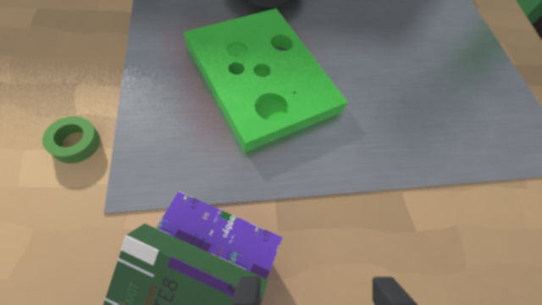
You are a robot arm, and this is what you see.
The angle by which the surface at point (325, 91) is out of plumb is 90 deg.
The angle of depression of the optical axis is 61 deg.
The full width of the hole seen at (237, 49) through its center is 3.1 centimetres.
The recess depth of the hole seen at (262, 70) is 1.2 centimetres.
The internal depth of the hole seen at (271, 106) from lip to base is 1.3 centimetres.
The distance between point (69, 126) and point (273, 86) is 25.9 centimetres.
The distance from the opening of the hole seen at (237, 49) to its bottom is 0.5 centimetres.
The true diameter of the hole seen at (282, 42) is 3.5 centimetres.
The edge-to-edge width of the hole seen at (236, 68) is 2.3 centimetres.
